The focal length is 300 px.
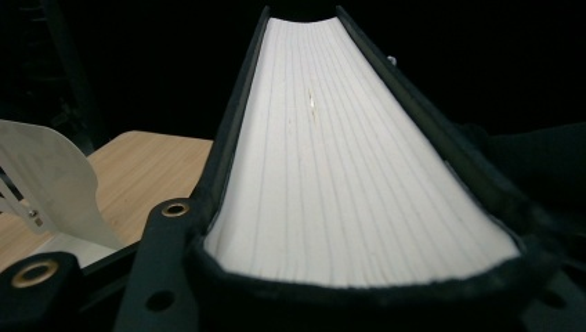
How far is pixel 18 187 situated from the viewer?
345 mm

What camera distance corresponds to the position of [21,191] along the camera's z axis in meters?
0.348

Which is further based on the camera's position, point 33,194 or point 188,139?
point 188,139

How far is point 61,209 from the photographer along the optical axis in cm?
35.7

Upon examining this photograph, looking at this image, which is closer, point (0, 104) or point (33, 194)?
point (33, 194)

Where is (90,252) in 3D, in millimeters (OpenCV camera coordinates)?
(-251, 107, 368)

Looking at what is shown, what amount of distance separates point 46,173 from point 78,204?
4.5 centimetres

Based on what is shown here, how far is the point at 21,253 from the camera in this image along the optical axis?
371mm

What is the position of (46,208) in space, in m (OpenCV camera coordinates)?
(-0.306, 0.052, 0.369)

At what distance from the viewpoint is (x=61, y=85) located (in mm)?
1582

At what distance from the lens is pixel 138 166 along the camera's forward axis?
1.720ft

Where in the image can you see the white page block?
(325, 151)

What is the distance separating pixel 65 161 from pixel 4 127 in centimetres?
7.0

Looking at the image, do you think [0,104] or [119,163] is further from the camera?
[0,104]

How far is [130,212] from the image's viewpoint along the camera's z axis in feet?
1.405

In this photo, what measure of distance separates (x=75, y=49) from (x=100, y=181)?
98.8cm

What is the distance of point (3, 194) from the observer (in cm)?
33.5
